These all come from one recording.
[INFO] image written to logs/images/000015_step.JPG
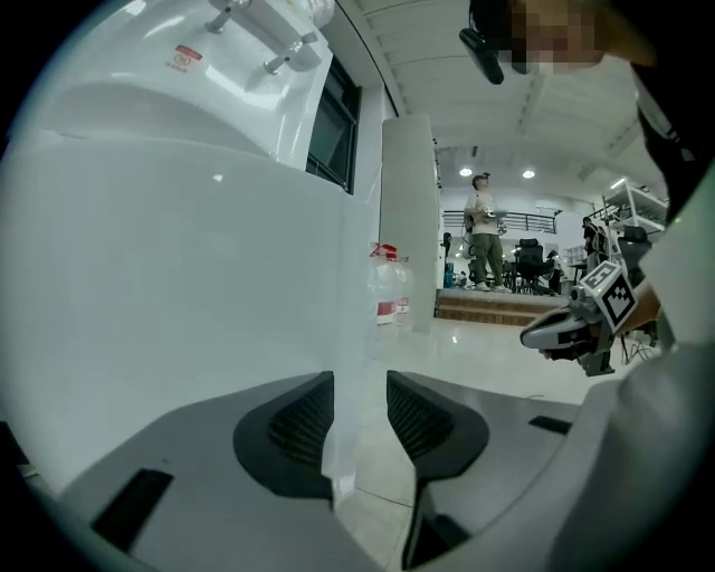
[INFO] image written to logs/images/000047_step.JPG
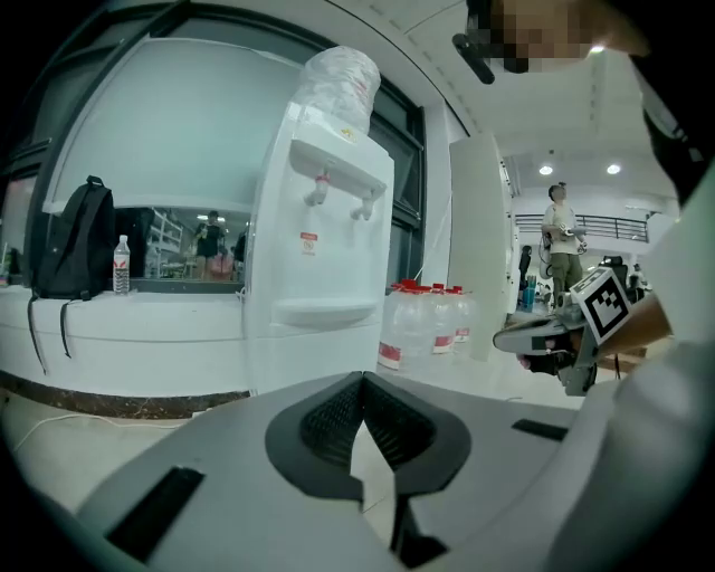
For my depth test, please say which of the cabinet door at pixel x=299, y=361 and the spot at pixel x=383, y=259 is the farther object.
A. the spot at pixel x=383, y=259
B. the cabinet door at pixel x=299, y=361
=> A.
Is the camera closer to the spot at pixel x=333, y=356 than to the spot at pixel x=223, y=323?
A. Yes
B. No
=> A.
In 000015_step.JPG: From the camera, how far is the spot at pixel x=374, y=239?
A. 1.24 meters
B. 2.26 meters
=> A.
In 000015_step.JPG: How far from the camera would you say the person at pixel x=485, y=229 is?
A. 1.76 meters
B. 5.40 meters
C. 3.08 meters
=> A.
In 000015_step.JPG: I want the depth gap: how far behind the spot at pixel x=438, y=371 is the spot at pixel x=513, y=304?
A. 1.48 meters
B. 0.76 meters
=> B.
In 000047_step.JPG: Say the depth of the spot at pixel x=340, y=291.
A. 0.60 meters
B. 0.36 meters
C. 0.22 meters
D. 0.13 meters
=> B.
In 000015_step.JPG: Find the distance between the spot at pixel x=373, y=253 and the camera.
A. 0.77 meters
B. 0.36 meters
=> A.
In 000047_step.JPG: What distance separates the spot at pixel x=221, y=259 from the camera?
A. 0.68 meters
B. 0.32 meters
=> A.
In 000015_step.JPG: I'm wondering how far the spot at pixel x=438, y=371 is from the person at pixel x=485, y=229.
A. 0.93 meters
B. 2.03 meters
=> B.
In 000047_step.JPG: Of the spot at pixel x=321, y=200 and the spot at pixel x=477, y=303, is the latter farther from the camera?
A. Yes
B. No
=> A.
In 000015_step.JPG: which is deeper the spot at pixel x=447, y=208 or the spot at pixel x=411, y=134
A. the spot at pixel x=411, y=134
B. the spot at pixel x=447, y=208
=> B.
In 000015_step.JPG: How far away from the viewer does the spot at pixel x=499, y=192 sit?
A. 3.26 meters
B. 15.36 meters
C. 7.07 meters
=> A.
